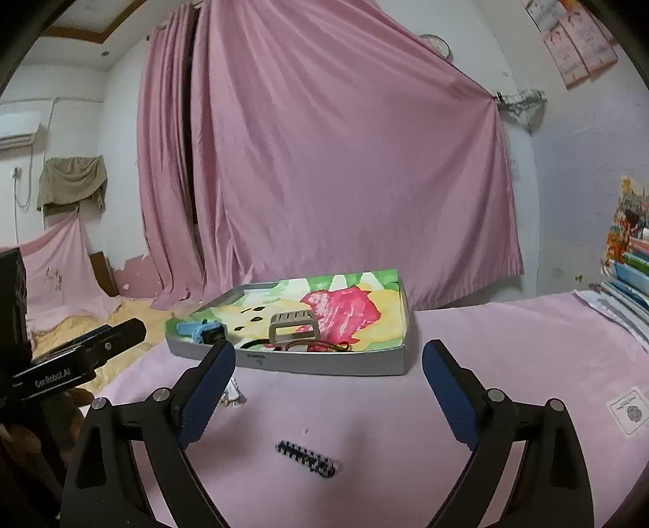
[request] What's the distance from my viewpoint to the grey tray seen at (324, 363)? Use a full sentence.
[reply] Measured from the camera, the grey tray seen at (324, 363) is 0.245 meters away.
[request] When you look at this picture and think about how far things are from the camera, which would you say is nearer, the spot at (193, 390) or the blue hair clip? Use a full sentence.
[reply] The spot at (193, 390) and the blue hair clip differ in depth, and the closer of them is the spot at (193, 390).
[request] Find the black-and-white patterned hair clip. Give the pixel, then the depth in m.
[reply] (307, 452), 0.158 meters
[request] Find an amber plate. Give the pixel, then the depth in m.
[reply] I can't spot any amber plate.
